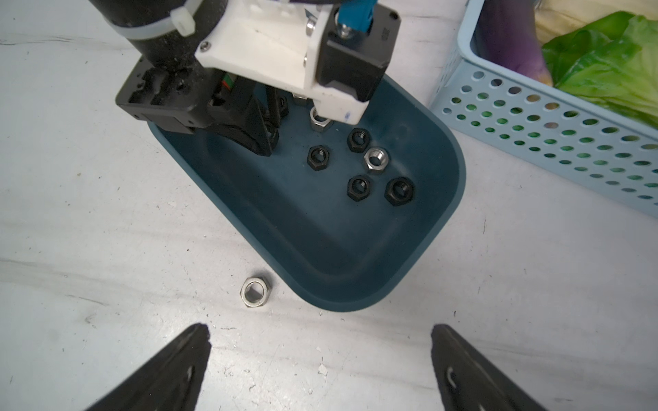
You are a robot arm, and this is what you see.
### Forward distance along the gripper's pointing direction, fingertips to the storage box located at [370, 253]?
around 11.7 cm

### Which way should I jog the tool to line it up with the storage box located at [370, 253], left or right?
right

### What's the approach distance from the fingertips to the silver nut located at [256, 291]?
around 9.4 cm

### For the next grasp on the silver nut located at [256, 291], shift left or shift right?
left

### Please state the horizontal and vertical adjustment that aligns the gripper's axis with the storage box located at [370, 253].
4.6 cm to the right; 4.9 cm down

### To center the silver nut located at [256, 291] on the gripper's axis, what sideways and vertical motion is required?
6.0 cm to the left; 7.2 cm down

